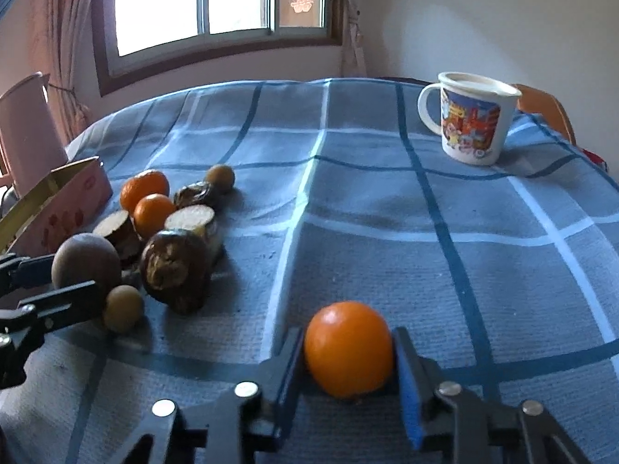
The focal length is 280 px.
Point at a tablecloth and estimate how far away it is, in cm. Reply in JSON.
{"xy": [494, 243], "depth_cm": 18.5}
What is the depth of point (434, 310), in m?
0.143
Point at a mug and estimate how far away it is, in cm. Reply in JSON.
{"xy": [471, 123], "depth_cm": 25.0}
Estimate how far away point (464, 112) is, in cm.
24.6
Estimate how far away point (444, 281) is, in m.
0.158
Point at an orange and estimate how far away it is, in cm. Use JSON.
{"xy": [348, 347], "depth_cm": 9.7}
